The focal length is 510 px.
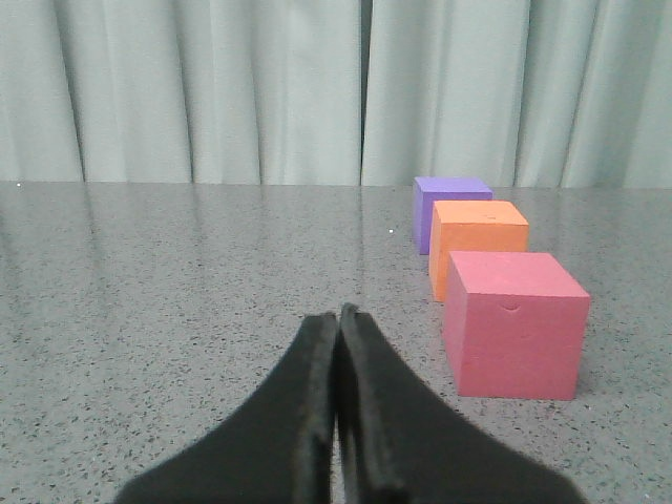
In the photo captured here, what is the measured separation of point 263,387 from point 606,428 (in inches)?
9.10

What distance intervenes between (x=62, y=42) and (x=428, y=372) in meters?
0.665

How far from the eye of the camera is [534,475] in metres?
0.061

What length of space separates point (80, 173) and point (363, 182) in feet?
1.331

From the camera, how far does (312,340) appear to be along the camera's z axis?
0.344ft

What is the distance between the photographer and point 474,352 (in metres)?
0.269

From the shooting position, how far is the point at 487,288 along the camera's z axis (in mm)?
263

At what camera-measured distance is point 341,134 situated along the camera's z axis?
71.1 centimetres

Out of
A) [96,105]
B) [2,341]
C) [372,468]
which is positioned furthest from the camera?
[96,105]

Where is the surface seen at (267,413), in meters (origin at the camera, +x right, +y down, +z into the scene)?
(-0.010, 0.027, 0.076)

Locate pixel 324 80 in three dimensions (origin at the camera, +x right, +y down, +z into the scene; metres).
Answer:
(-0.016, -0.198, 0.690)

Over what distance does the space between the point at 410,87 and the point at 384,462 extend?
0.675 m

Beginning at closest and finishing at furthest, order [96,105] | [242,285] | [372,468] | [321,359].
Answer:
[372,468] → [321,359] → [242,285] → [96,105]

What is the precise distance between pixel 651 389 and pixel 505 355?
88mm

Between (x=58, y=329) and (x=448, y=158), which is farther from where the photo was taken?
(x=448, y=158)

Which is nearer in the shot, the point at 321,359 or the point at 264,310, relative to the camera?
the point at 321,359

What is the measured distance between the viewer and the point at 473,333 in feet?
0.870

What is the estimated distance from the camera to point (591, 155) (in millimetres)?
707

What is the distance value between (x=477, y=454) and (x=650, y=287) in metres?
0.411

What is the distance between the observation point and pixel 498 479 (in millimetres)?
60

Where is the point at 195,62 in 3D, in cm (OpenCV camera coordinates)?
(-18.9, -22.3, 69.4)

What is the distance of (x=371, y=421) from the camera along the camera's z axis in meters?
0.075

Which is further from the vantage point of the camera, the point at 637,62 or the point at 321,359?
the point at 637,62
